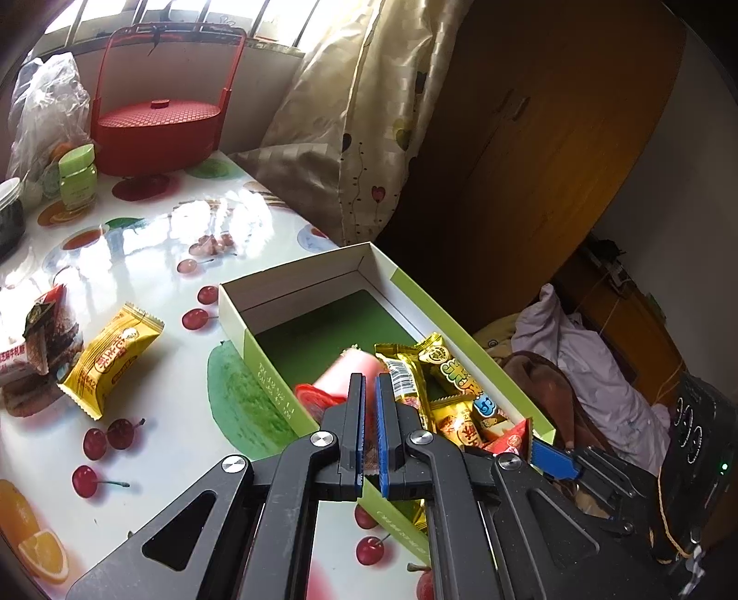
The estimated depth of point (x=558, y=260) from the camera is 71.7 centimetres.
The depth of point (x=170, y=129) is 24.2 centimetres.
Between point (x=604, y=359) and point (x=484, y=502), the one that lies farther from the camera is point (x=604, y=359).
The distance between the lens and point (x=508, y=462) is 6.3 centimetres.
The depth of point (x=467, y=327) is 98.7 centimetres.
Point (x=584, y=314) sits 98.3 centimetres from the camera.
